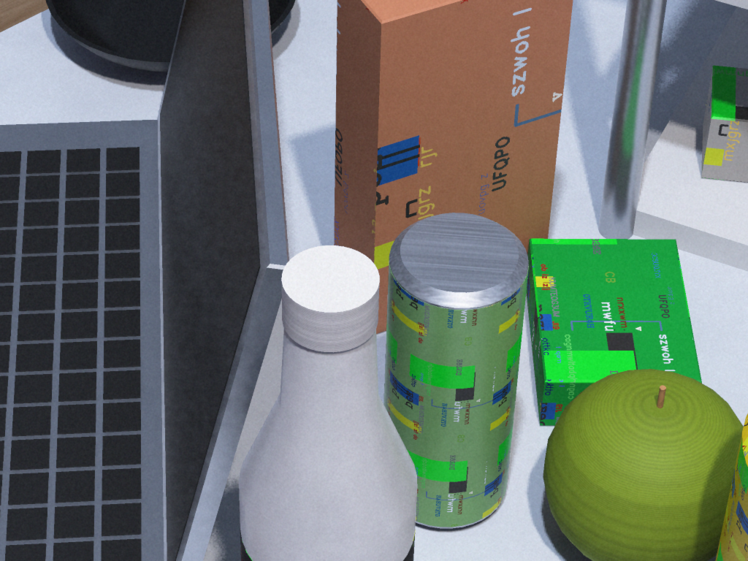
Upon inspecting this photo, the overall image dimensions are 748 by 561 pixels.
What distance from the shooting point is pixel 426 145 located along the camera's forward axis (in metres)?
0.897

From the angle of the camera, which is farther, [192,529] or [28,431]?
[28,431]

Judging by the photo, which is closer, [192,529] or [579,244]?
[192,529]

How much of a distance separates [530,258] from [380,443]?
0.291 metres

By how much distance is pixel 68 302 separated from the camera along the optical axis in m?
0.952

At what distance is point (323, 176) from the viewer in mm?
1040

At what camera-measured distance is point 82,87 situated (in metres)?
1.087

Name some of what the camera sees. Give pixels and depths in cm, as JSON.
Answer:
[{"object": "box", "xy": [604, 314], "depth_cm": 93.2}]

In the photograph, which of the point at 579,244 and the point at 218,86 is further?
the point at 579,244

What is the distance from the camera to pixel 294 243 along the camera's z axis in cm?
100.4

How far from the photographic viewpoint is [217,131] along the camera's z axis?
84.5cm

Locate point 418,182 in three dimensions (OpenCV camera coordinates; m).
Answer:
(0.019, -0.042, 0.909)

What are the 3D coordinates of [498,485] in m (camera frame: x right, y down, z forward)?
(0.051, 0.084, 0.870)

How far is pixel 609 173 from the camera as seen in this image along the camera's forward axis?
38.83 inches

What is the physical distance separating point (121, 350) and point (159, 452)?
0.063m

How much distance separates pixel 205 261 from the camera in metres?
0.833

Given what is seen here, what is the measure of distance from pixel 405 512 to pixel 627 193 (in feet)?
1.079

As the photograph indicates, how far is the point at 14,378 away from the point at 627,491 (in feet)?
0.908
